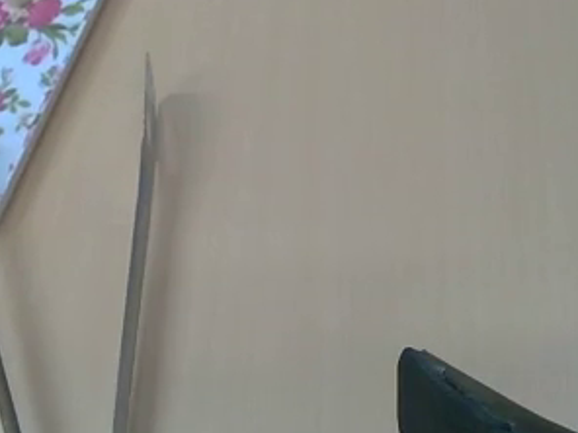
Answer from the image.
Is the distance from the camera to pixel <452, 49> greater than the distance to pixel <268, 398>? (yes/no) yes
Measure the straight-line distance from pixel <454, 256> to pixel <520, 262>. The 3D distance between pixel <454, 256> and pixel <520, 262> comes to 1.1 in.
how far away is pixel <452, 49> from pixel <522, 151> Pixel <452, 49> lies at a distance from pixel <522, 151> of about 2.7 in.
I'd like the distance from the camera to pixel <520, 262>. From where the picture was taken, pixel <520, 262> is about 13.2 in away.
